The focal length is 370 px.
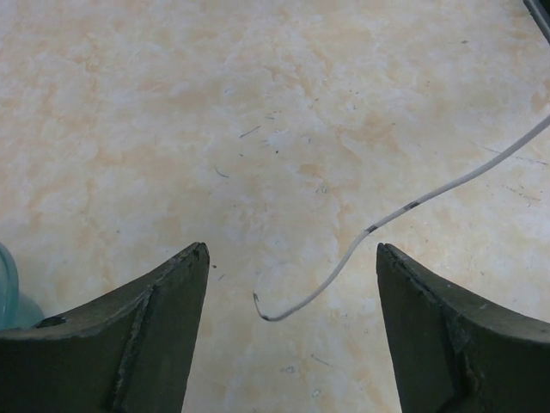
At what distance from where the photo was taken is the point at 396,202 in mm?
324

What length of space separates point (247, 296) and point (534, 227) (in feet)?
0.803

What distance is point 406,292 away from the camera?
0.109m

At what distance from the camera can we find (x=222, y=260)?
32.1 cm

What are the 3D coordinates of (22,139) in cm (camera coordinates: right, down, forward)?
(-27.9, -7.4, 41.9)

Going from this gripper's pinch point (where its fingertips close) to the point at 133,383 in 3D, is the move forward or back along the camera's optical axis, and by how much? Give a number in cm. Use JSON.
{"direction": "back", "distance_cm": 6.5}

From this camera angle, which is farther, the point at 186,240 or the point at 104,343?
the point at 186,240

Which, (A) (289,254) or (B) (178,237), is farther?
(B) (178,237)

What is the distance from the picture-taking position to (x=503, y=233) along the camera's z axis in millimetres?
298

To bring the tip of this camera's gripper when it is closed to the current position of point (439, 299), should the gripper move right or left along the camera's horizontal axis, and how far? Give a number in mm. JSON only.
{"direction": "right", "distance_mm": 34}

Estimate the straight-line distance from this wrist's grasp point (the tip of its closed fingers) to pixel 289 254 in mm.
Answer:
168

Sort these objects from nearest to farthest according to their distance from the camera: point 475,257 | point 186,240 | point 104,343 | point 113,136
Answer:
point 104,343, point 475,257, point 186,240, point 113,136

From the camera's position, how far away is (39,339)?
5.4cm

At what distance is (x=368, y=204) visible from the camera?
0.327 metres

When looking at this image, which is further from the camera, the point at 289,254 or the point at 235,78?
the point at 235,78

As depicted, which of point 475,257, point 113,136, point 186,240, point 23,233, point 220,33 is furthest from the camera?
point 220,33

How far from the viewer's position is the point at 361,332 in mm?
278

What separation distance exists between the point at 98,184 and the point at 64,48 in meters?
0.233

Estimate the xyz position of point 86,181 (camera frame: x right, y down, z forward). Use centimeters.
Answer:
(-18.9, -2.5, 38.0)

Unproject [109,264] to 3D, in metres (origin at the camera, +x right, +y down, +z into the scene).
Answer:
(-0.146, 0.051, 0.333)

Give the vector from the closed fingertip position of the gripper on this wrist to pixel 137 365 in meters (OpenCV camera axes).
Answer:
(-0.038, 0.017, -0.063)

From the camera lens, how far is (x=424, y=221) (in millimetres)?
312

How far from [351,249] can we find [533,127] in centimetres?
21.7

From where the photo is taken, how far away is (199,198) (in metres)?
0.353

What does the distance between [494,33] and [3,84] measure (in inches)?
23.15

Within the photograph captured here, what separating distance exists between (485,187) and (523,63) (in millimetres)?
167

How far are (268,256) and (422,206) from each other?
0.464ft
